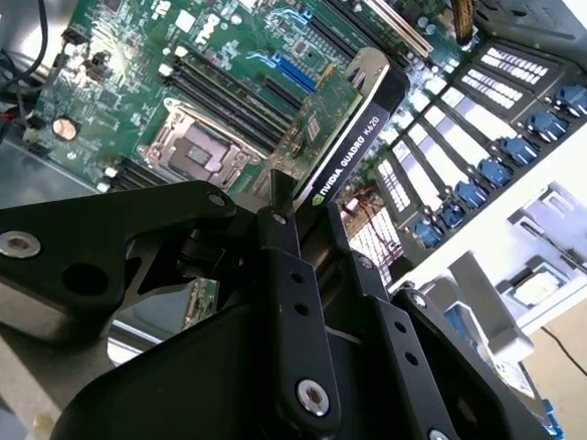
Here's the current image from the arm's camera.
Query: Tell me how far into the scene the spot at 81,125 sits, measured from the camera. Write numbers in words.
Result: Thirty-six centimetres
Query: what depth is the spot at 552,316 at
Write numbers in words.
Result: Fifty-five centimetres
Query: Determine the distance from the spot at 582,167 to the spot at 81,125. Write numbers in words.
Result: Fifty-one centimetres
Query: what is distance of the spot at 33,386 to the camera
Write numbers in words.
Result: Six centimetres
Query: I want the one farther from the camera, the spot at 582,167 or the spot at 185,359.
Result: The spot at 582,167
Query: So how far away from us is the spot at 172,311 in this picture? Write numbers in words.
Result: Thirty-four centimetres
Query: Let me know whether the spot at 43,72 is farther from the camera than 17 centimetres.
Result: Yes
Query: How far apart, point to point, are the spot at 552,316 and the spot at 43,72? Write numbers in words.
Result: Sixty-six centimetres
